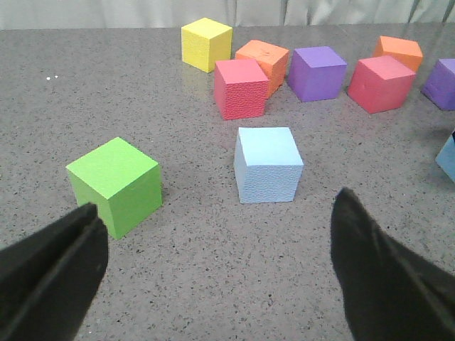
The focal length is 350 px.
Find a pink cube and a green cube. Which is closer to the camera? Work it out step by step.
Pink cube: at (240, 81), depth ≈ 45.7 cm
Green cube: at (116, 177), depth ≈ 31.5 cm
Compare the depths: 31.5 < 45.7
Answer: green cube
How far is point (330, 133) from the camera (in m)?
0.486
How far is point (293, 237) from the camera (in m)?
0.356
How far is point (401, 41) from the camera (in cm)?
58.6
